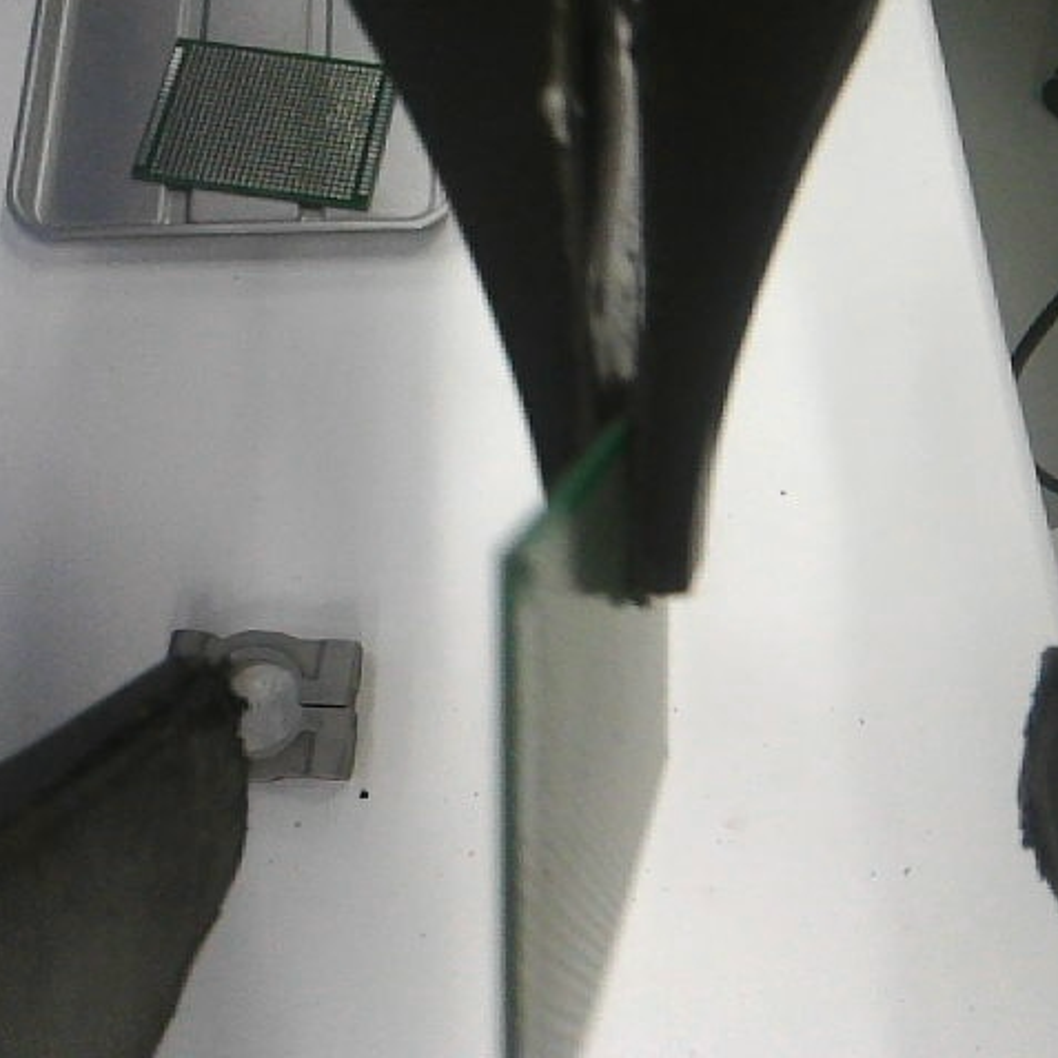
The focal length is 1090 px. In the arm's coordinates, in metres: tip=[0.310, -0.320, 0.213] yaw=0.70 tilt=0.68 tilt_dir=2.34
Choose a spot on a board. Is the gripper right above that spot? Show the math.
Board: pixel (575, 815)
Spot straight below the gripper: (618, 791)
Error right in the image ≈ -0.004 m
Error up in the image ≈ -0.002 m
Image right, in the arm's axes = (cos(yaw), sin(yaw)) = (cos(0.70), sin(0.70)) = (0.765, 0.644)
Image up, in the arm's axes = (-sin(yaw), cos(yaw)) = (-0.644, 0.765)
Move = error right × image right + error up × image up = -0.004 × (0.765, 0.644) + (-0.002) × (-0.644, 0.765) = (-0.002, -0.004) m
Goal = tip + move = (0.310, -0.320) + (-0.002, -0.004) = (0.308, -0.324) m
Distance to move = √((-0.002)² + (-0.004)²) = 0.004 m
Lined up (within 0.02 m)? 0.004 < 0.02, so yes
